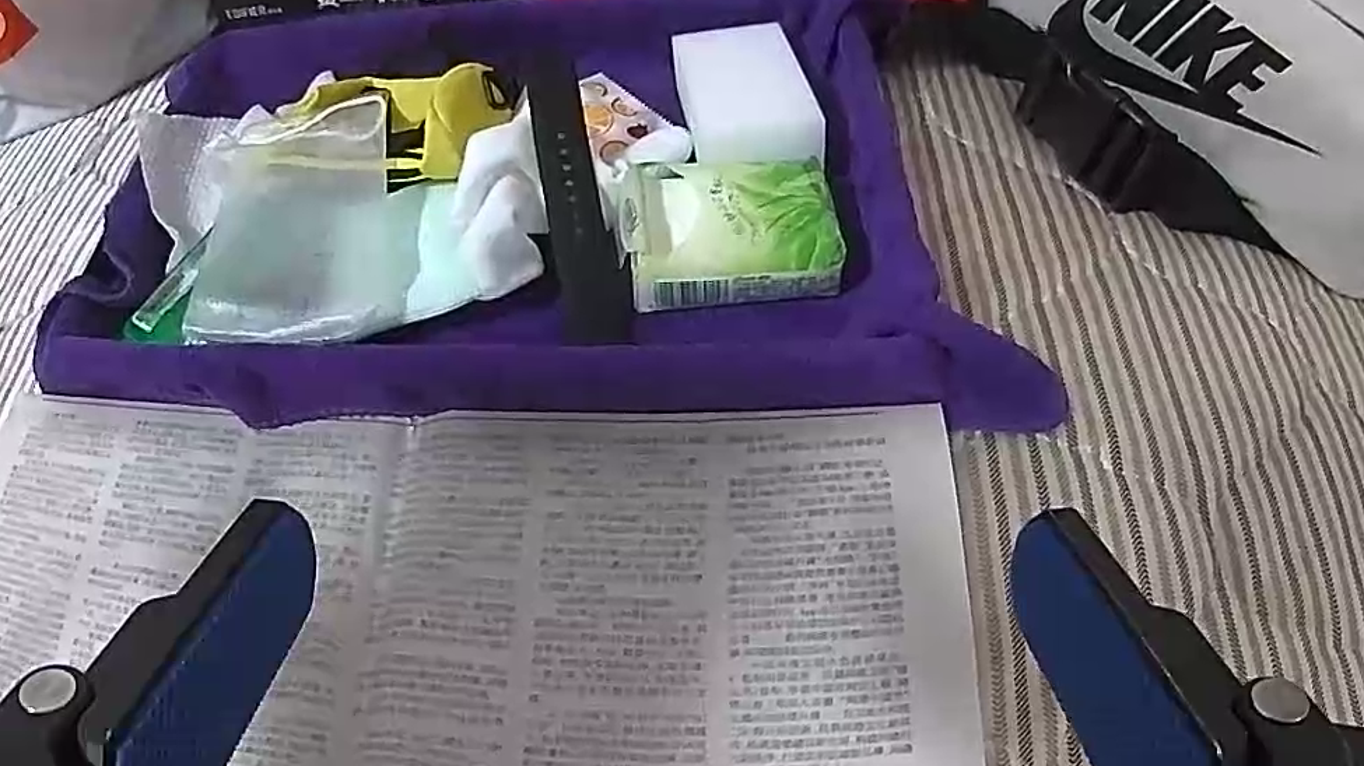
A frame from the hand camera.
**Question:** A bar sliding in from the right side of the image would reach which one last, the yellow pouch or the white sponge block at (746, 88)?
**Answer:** the yellow pouch

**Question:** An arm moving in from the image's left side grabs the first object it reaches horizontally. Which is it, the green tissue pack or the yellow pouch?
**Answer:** the yellow pouch

